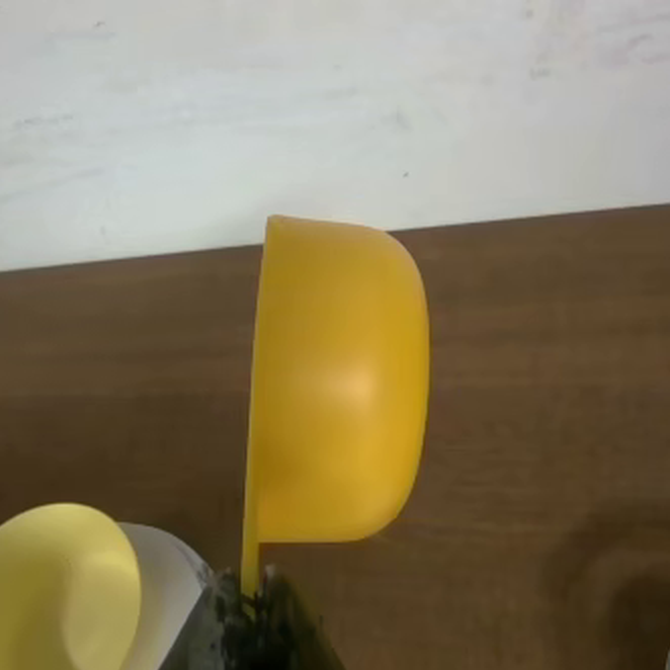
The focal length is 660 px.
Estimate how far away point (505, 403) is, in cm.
40.5
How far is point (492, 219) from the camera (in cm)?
49.5
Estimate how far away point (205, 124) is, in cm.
47.1
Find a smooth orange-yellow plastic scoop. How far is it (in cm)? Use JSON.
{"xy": [341, 332], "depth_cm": 9.9}
